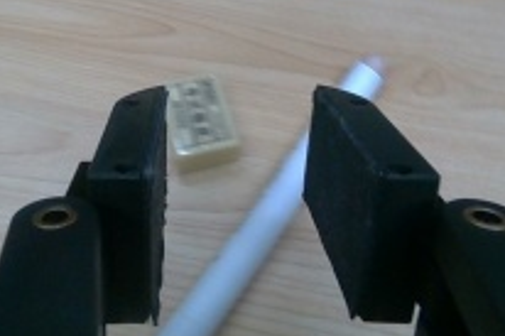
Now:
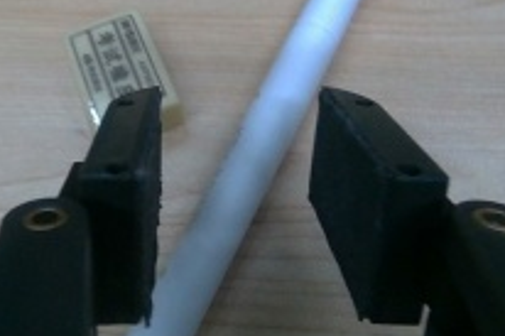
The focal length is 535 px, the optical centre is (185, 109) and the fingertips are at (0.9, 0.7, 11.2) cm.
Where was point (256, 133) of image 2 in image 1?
[291, 171]
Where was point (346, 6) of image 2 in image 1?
[366, 94]
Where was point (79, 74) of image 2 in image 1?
[168, 114]
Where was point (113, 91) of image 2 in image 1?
[194, 130]
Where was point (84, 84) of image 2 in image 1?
[173, 122]
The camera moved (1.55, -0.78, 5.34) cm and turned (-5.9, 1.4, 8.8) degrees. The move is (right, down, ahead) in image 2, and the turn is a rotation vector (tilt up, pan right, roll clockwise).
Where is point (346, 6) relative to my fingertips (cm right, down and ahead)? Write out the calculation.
Same point in image 1: (366, 94)
Lens distortion: small
Without the rotation = (366, 94) rotated by (5.9, -1.4, -8.8) degrees = (345, 12)
Parallax in y = 12 - 6 = 6 px, too small to triangulate
Depth by eye ~ 14.0 cm
Right of the camera = (x - centre x) * depth / focal length = (346 - 185) * 14.0 / 535 = 4.2 cm
Down from the camera = (y - centre y) * depth / focal length = (6 - 109) * 14.0 / 535 = -2.7 cm
Offset = (right, down, depth) - fingertips = (4.2, -2.7, 14.0) - (0.9, 0.7, 11.2) = (3.3, -3.4, 2.8) cm
Would the fingertips close on that exact spot? no
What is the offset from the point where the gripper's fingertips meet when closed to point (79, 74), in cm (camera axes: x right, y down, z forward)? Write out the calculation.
Same point in image 1: (168, 114)
Lens distortion: small
Without the rotation = (168, 114) rotated by (5.9, -1.4, -8.8) degrees = (152, 63)
Parallax in x = 152 - 79 = 73 px
Pixels from centre = 152 - 185 = -33 px
Depth = (focal length * move right - pixels from centre * move ahead) / parallax = (535 * 1.55 - (-33) * 5.34) / 73 = (829.25 - (-176.22)) / 73 = 1005.47 / 73 = 13.8 cm
Right of the camera = (x - centre x) * depth / focal length = (79 - 185) * 13.8 / 535 = -2.7 cm
Down from the camera = (y - centre y) * depth / focal length = (74 - 109) * 13.8 / 535 = -0.9 cm
Offset = (right, down, depth) - fingertips = (-2.7, -0.9, 13.8) - (0.9, 0.7, 11.2) = (-3.6, -1.6, 2.6) cm
Would the fingertips close on that exact spot? no
